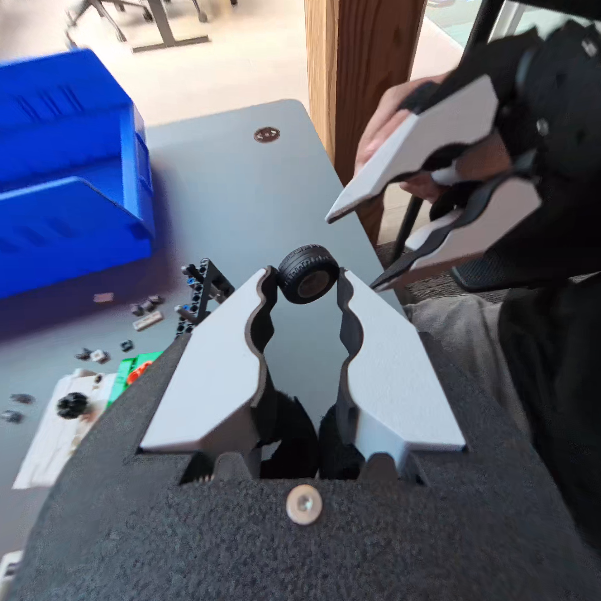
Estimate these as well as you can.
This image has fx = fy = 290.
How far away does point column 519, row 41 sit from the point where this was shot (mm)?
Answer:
Approx. 138 millimetres
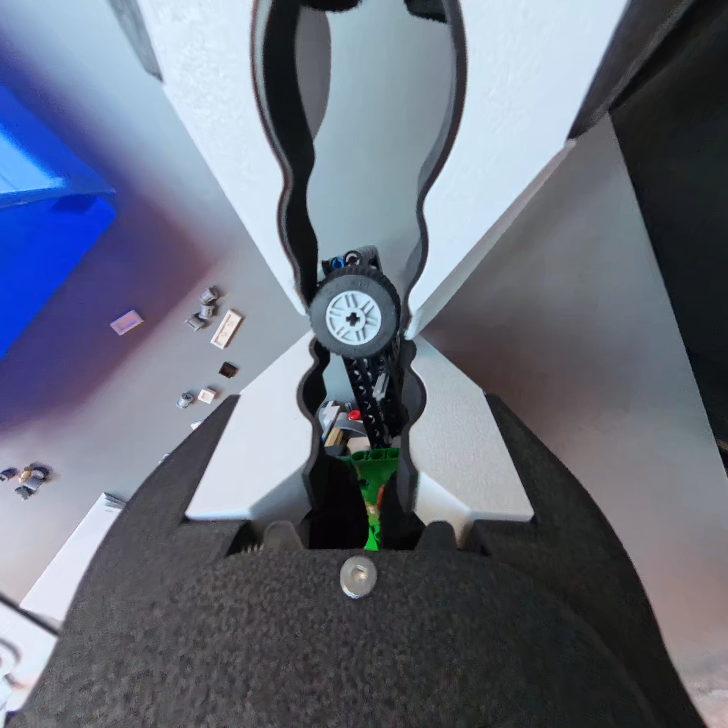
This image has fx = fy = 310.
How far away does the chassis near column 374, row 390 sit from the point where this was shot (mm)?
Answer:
Approx. 125 millimetres
